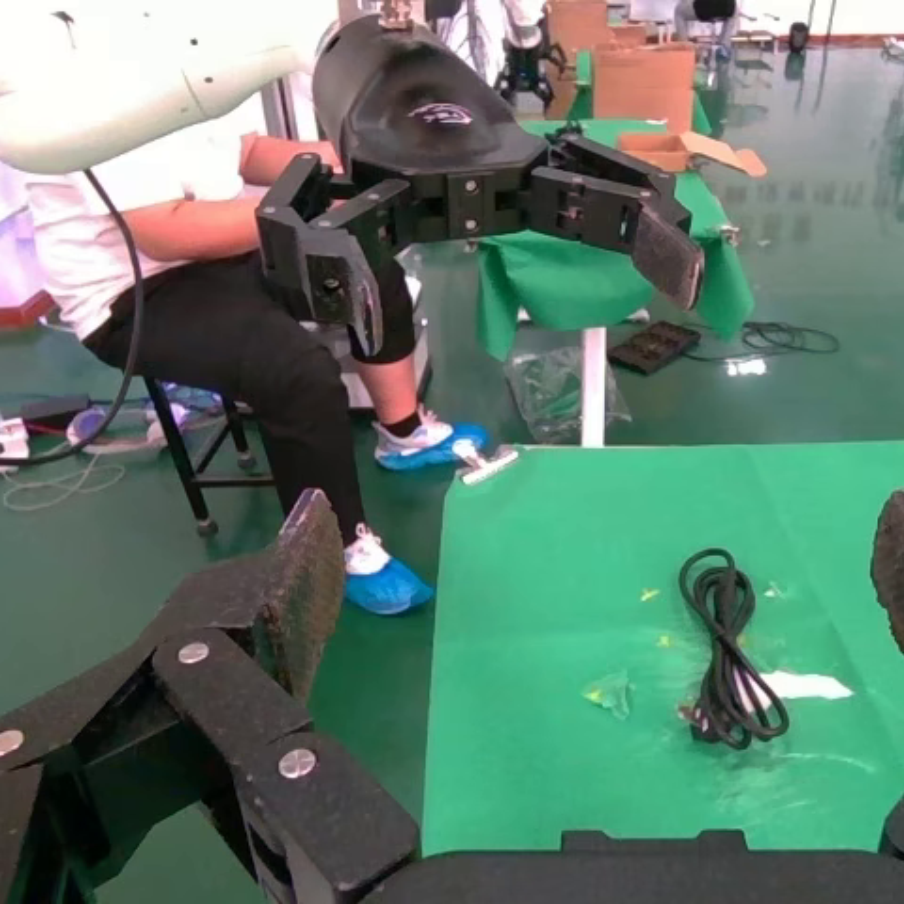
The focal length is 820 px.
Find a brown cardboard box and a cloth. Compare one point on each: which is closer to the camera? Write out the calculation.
Brown cardboard box: pixel (643, 76), depth ≈ 298.5 cm
Cloth: pixel (571, 535), depth ≈ 84.1 cm
Depths: 84.1 < 298.5
Answer: cloth
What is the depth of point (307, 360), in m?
1.233
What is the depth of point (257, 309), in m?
1.190
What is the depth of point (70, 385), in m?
2.433
